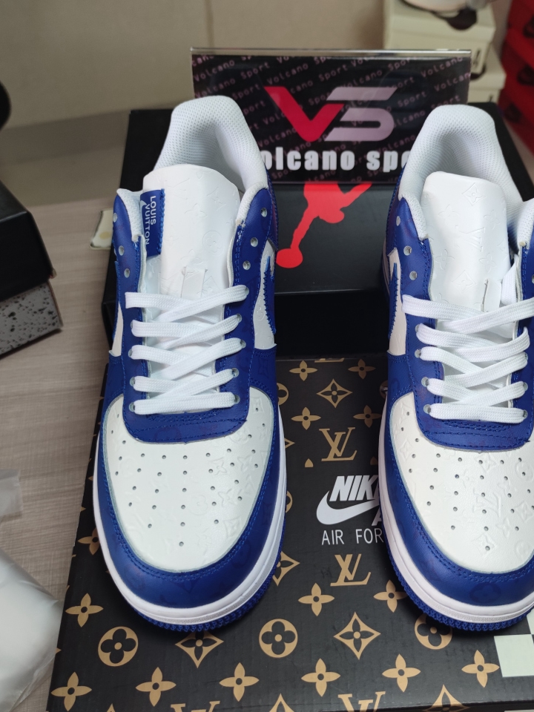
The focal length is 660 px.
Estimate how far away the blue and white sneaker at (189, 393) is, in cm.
37.0
